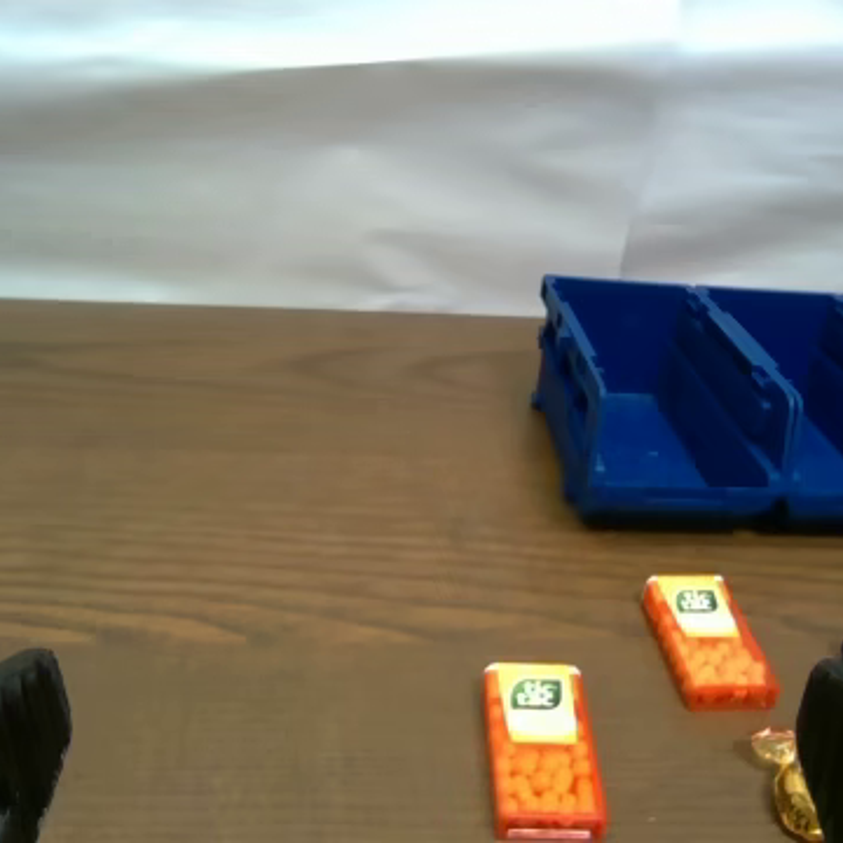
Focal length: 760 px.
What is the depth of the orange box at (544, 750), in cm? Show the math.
Physical size ≈ 3.7 cm
Edge pixels: (492, 756), (594, 746)
Size in the image = sqrt((594 - 492)^2 + (756 - 746)^2) = 102 px
Depth = focal length * physical size / size in the image = 760 * 3.7 / 102 = 27.6 cm
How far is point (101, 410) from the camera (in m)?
0.47
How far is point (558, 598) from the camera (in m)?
0.35
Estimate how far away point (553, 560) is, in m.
0.38
